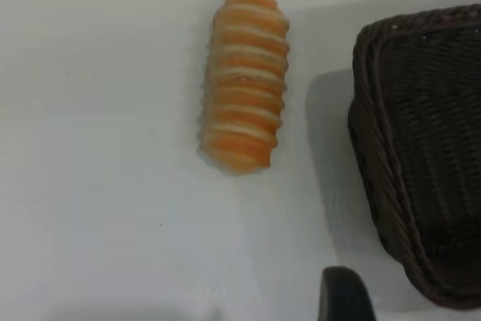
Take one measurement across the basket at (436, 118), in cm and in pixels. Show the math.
Actual size: about 20.0 cm
Edge pixels: (436, 10), (436, 303)
Size in pixels = 303 - 10 = 293 px
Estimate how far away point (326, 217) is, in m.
0.46
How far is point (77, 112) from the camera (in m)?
0.46
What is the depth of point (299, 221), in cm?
45.9
